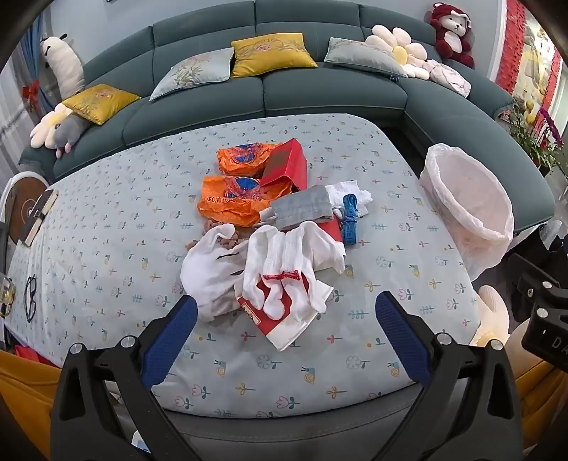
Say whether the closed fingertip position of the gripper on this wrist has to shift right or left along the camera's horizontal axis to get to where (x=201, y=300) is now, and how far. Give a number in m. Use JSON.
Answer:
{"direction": "left", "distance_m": 0.093}

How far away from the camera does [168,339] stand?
0.076m

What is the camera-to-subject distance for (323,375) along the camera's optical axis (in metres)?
0.195

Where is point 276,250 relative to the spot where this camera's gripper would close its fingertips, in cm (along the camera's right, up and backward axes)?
(-0.9, 1.4, -10.0)

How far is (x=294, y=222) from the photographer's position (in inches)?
9.89

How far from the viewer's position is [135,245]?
30.0cm

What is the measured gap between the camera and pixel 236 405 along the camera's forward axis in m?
0.177

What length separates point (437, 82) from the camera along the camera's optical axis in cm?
94.5

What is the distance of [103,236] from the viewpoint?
0.314 m

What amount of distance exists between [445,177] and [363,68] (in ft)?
2.633

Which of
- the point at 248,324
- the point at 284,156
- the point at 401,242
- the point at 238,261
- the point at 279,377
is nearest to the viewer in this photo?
the point at 279,377

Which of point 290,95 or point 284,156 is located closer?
point 284,156

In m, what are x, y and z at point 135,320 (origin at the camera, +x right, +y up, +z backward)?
(-0.205, -0.124, -0.230)

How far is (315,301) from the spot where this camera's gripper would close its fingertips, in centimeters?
8.2

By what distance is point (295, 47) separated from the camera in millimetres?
848

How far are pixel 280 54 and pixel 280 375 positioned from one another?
1.206 m

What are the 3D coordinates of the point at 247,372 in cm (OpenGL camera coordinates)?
(-4.1, -15.5, -20.1)

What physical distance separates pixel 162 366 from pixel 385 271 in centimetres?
26.7

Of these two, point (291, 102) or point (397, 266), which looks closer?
point (397, 266)

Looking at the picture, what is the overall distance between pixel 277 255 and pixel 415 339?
0.172 meters

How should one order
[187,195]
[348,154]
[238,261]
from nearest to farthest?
[238,261]
[187,195]
[348,154]

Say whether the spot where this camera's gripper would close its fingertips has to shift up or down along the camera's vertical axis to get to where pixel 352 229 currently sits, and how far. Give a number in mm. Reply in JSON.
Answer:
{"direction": "up", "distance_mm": 36}

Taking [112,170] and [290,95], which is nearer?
[112,170]

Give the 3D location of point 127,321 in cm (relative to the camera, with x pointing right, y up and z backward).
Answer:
(-21.9, -12.7, -22.8)

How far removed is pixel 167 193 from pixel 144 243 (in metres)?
0.109

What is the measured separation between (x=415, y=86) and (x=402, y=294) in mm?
1172

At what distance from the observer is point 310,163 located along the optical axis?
38.8 cm
